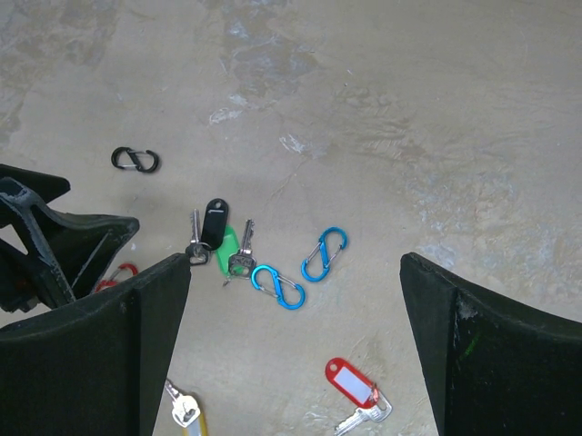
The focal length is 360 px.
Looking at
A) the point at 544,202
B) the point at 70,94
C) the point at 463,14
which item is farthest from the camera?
the point at 70,94

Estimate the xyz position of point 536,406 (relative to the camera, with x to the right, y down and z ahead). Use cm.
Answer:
(4.6, 3.5, 6.7)

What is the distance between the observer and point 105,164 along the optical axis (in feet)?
1.181

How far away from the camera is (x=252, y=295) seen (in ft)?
1.044

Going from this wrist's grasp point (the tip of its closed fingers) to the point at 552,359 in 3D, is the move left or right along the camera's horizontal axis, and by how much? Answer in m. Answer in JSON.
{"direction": "right", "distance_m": 0.046}

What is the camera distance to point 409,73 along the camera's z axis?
0.316 m

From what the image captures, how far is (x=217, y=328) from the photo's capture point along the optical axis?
320 millimetres

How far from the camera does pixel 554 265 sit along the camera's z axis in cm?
27.8

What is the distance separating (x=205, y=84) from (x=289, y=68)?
85 mm

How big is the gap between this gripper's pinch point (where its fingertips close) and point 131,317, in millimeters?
69

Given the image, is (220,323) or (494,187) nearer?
(494,187)

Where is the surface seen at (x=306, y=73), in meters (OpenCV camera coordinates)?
(0.008, -0.140, 0.333)

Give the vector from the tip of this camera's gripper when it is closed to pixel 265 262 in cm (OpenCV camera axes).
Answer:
(-2.6, 2.0, 16.9)

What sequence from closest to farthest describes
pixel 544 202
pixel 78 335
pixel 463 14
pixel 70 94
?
1. pixel 78 335
2. pixel 544 202
3. pixel 463 14
4. pixel 70 94

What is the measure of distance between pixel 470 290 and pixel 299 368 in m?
0.234

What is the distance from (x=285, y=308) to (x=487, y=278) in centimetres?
16.9

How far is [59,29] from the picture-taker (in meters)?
0.390

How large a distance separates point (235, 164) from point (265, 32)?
0.441 feet

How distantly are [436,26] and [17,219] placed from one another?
1.134 ft

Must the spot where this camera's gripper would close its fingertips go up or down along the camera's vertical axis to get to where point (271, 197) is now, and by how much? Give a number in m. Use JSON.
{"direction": "up", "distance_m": 0.039}

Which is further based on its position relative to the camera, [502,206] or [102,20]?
[102,20]

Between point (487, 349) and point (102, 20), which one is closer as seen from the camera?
point (487, 349)

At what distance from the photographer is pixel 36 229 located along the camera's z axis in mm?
179

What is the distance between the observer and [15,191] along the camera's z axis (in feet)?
0.553

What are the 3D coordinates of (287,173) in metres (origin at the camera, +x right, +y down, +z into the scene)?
(-0.008, -0.044, 0.325)

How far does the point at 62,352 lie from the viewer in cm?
7.0

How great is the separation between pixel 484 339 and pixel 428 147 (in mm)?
250
